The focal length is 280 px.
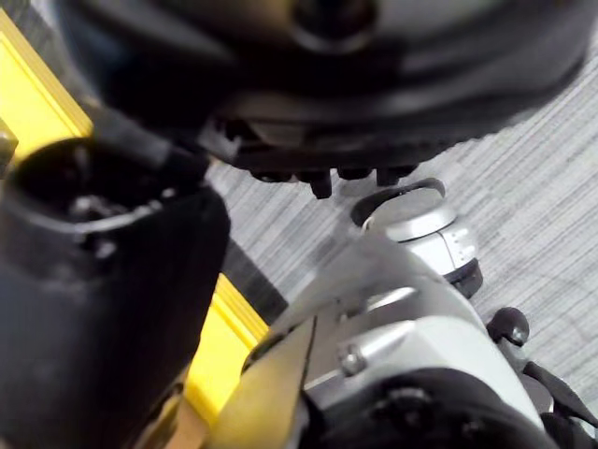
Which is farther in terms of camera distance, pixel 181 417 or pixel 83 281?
pixel 181 417

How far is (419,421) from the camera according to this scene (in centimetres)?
6.2

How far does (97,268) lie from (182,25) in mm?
37

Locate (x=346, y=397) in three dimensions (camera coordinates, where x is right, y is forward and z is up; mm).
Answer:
(10, 70, -42)

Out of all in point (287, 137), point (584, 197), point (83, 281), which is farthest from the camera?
point (584, 197)

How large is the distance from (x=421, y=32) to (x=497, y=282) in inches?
25.47

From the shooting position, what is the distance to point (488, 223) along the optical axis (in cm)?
54.6

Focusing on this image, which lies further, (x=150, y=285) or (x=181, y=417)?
(x=181, y=417)

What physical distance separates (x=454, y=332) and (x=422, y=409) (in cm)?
2.3

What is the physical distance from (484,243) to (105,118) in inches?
25.12

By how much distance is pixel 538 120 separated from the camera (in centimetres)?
49.2

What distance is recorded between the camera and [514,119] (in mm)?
64

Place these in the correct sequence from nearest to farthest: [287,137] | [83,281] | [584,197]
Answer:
[83,281], [287,137], [584,197]

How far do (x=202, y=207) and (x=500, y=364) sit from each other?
8.9cm

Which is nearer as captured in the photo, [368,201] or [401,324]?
[401,324]

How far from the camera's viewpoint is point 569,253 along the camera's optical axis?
0.52 meters

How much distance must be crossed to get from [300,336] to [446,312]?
4.8 centimetres

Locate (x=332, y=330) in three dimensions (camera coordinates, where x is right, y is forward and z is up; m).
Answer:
(0.009, 0.090, -0.032)

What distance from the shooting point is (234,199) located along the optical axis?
701 mm

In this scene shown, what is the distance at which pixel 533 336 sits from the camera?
1.844 feet

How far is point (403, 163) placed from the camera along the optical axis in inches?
3.23

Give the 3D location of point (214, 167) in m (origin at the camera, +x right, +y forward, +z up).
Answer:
(-0.225, 0.702, 0.154)

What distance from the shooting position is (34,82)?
52.4 centimetres
